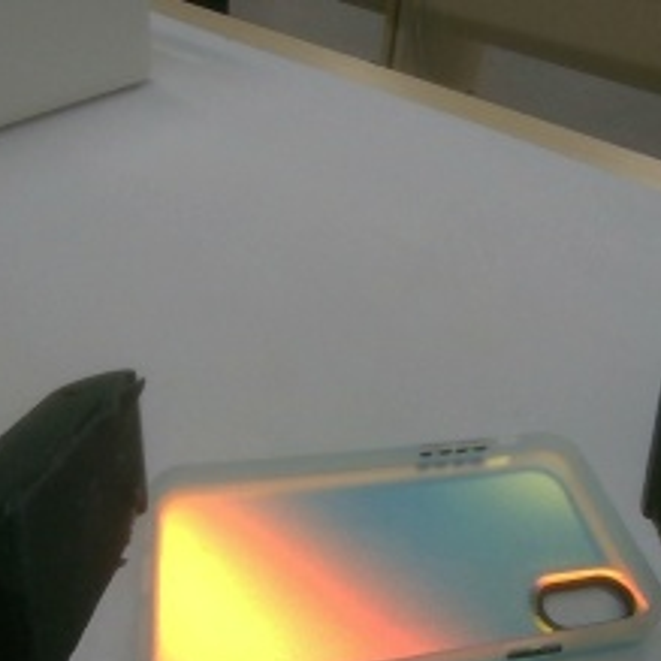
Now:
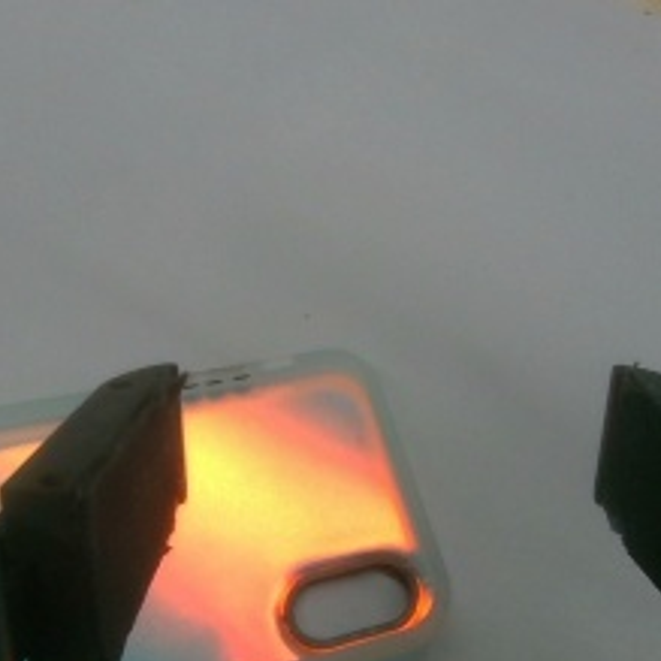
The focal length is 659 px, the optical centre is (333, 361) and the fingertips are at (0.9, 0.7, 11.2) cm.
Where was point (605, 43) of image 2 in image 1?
out of view
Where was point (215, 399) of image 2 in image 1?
[460, 464]
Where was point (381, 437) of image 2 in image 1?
[588, 494]
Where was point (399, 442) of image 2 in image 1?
[606, 496]
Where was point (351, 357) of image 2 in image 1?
[560, 438]
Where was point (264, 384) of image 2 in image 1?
[494, 455]
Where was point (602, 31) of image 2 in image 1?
out of view
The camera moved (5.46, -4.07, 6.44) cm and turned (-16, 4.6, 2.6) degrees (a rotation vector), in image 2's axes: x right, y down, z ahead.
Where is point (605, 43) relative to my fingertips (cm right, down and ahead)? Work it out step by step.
Match in image 1: out of view, so can't triangulate
Depth ≈ 27.3 cm
Right of the camera ≈ 11.4 cm
Down from the camera ≈ -13.3 cm
Offset = (right, down, depth) - fingertips = (11.4, -13.3, 27.3) - (0.9, 0.7, 11.2) = (10.5, -14.0, 16.1) cm
Between the fingers? no
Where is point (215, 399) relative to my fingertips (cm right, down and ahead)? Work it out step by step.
Match in image 1: (460, 464)
Lens distortion: small
With the camera's turn undone = (460, 464) rotated by (16, -4.6, -2.6) degrees = (406, 274)
Disparity in x = 406 - 215 = 191 px
Pixels from centre = 406 - 333 = 73 px
Depth = (focal length * move right - pixels from centre * move ahead) / disparity = (659 * 5.46 - 73 * 6.44) / 191 = (3598.14 - 470.12) / 191 = 3128.02 / 191 = 16.4 cm
Right of the camera = (x - centre x) * depth / focal length = (215 - 333) * 16.4 / 659 = -2.9 cm
Down from the camera = (y - centre y) * depth / focal length = (399 - 361) * 16.4 / 659 = 0.9 cm
Offset = (right, down, depth) - fingertips = (-2.9, 0.9, 16.4) - (0.9, 0.7, 11.2) = (-3.8, 0.2, 5.2) cm
Between the fingers? no
